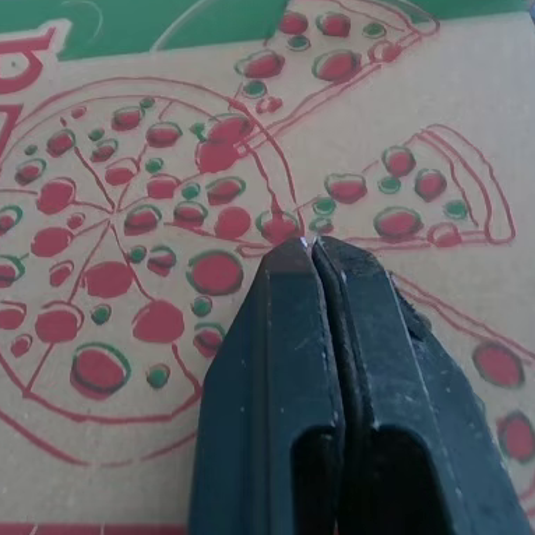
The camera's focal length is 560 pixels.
- Identify the direction, left or right, in which the pizza must move to be horizontally centred in the picture.
- left
- Is the pizza narrow enough to grasp if the fingers open to 91 mm? Yes or no?
- yes
